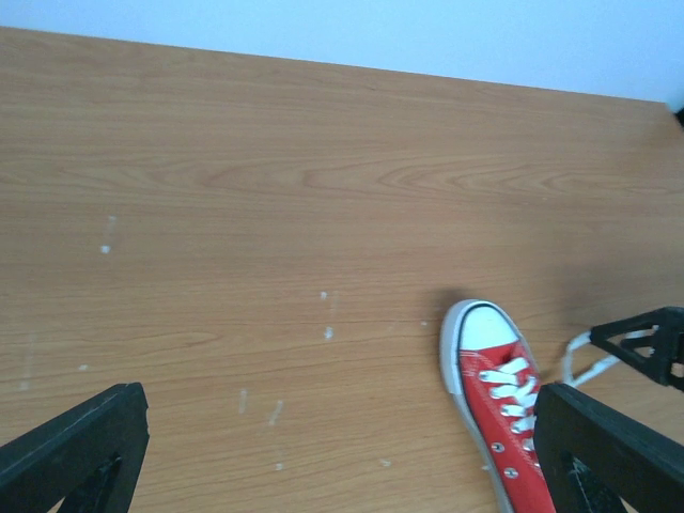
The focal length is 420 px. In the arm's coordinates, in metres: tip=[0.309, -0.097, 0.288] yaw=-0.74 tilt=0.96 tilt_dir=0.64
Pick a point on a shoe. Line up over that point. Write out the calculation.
Shoe: at (490, 373)
Going straight down, the gripper lands at: (249, 463)
Error right in the picture: about 0.197 m
Error up in the picture: about 0.072 m
Picture right, in the arm's axes = (cos(yaw), sin(yaw)) = (cos(-0.74), sin(-0.74)) = (0.738, -0.674)
Picture up, in the arm's axes = (-sin(yaw), cos(yaw)) = (0.674, 0.738)
Move = error right * picture right + error up * picture up = 0.197 * (0.738, -0.674) + 0.072 * (0.674, 0.738) = (0.194, -0.080) m
New position = tip + move = (0.309, -0.097) + (0.194, -0.080) = (0.503, -0.177) m
Distance to move = sqrt(0.194^2 + (-0.080)^2) = 0.210 m
Lined up to begin with (within 0.02 m)? 0.210 >= 0.02, so no
